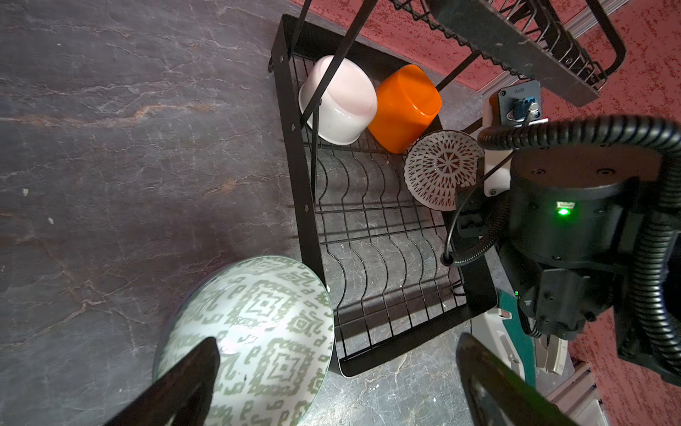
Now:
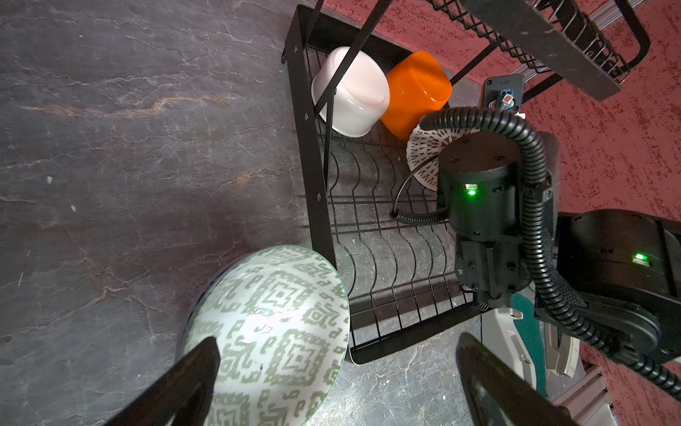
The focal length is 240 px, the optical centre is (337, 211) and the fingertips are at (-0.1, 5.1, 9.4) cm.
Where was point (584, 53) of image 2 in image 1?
[560, 62]
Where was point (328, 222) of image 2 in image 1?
[314, 230]
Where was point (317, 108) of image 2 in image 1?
[304, 118]
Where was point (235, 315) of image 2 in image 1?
[217, 326]
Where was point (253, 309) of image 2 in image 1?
[236, 319]
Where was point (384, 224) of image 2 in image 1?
[374, 231]
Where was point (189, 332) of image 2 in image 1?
[165, 347]
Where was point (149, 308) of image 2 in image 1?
[131, 321]
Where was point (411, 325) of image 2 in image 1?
[403, 332]
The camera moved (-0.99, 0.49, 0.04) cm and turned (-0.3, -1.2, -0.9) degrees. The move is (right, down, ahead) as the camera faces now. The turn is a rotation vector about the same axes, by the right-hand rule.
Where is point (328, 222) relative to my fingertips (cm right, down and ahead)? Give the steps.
Match in image 1: (314, 230)
Lens distortion: small
Without the rotation = (314, 230) rotated by (0.3, 1.2, 0.9) degrees = (319, 228)
Shift in x = 319 - 328 = -9 px, too small to triangulate
Depth by eye: about 24.2 cm
Right of the camera = (x - centre x) * depth / focal length = (328 - 337) * 24.2 / 240 = -0.9 cm
Down from the camera = (y - centre y) * depth / focal length = (222 - 211) * 24.2 / 240 = 1.1 cm
Offset = (right, down, depth) - fingertips = (-0.9, 1.1, 24.2) - (-0.1, 5.1, 9.4) = (-0.8, -4.0, 14.8) cm
Would closing now pinch that exact spot? no
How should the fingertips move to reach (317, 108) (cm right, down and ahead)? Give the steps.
Match in image 1: (304, 118)
Lens distortion: small
Without the rotation = (304, 118) rotated by (0.3, 1.2, 0.9) degrees = (311, 116)
Shift in y = 116 - 108 = 8 px, too small to triangulate
Depth by eye: about 26.7 cm
Right of the camera: about -2.2 cm
Down from the camera: about -10.7 cm
Offset = (right, down, depth) - fingertips = (-2.2, -10.7, 26.7) - (-0.1, 5.1, 9.4) = (-2.1, -15.8, 17.3) cm
Would closing now pinch that exact spot? no
